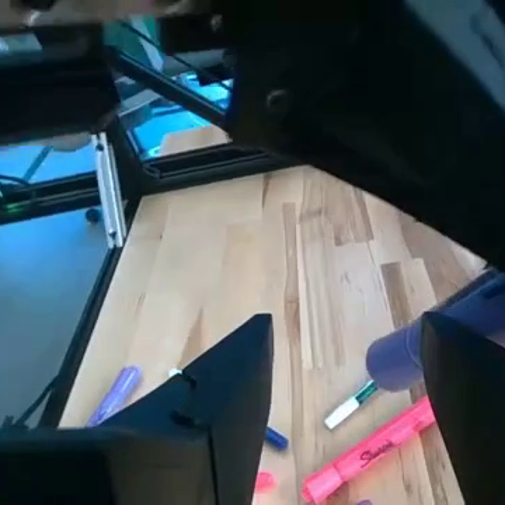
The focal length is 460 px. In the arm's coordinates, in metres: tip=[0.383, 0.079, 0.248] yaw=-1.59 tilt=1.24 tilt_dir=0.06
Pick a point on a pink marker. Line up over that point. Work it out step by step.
Pink marker: at (323, 483)
Where the gripper would land: (353, 330)
Error right in the picture ≈ -0.058 m
Error up in the picture ≈ 0.067 m (measured in the arm's xy plane; from this camera angle, the point appears below the landing spot)
Picture right, in the arm's axes = (cos(yaw), sin(yaw)) = (cos(-1.59), sin(-1.59)) = (-0.019, -1.000)
Picture up, in the arm's axes = (-sin(yaw), cos(yaw)) = (1.000, -0.019)
Move = error right × picture right + error up × picture up = -0.058 × (-0.019, -1.000) + 0.067 × (1.000, -0.019) = (0.068, 0.057) m
Goal = tip + move = (0.383, 0.079) + (0.068, 0.057) = (0.451, 0.136) m
Distance to move = √(0.068² + 0.057²) = 0.089 m
Lined up to begin with (within 0.02 m)? 0.089 ≥ 0.02, so no
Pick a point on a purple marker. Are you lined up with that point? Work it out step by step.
Purple marker: at (126, 380)
Where the gripper would land: (353, 330)
Error right in the picture ≈ -0.237 m
Error up in the picture ≈ 0.168 m (measured in the arm's xy plane; from this camera angle, the point appears below the landing spot)
Picture right, in the arm's axes = (cos(yaw), sin(yaw)) = (cos(-1.59), sin(-1.59)) = (-0.019, -1.000)
Picture up, in the arm's axes = (-sin(yaw), cos(yaw)) = (1.000, -0.019)
Move = error right × picture right + error up × picture up = -0.237 × (-0.019, -1.000) + 0.168 × (1.000, -0.019) = (0.173, 0.234) m
Goal = tip + move = (0.383, 0.079) + (0.173, 0.234) = (0.556, 0.313) m
Distance to move = √(0.173² + 0.234²) = 0.291 m
Lined up (within 0.02 m)? 0.291 ≥ 0.02, so no
